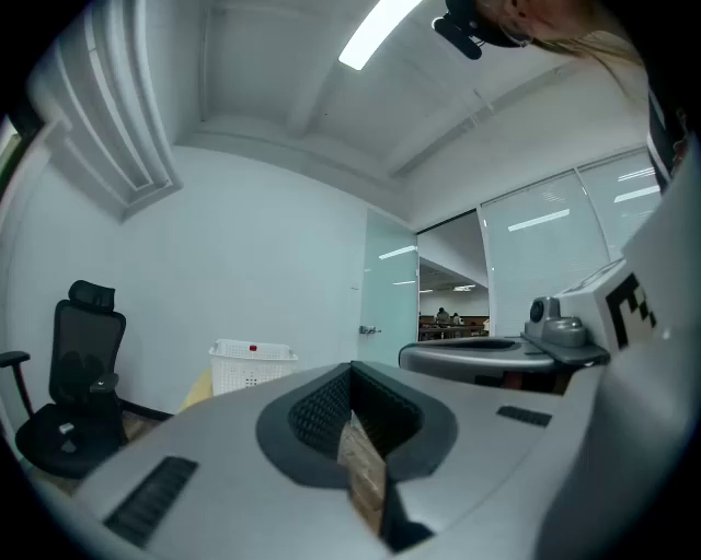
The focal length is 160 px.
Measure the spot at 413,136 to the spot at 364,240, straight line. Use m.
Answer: 1.82 m
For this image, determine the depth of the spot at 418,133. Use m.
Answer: 1.81 m
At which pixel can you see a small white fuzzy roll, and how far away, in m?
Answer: Not in view
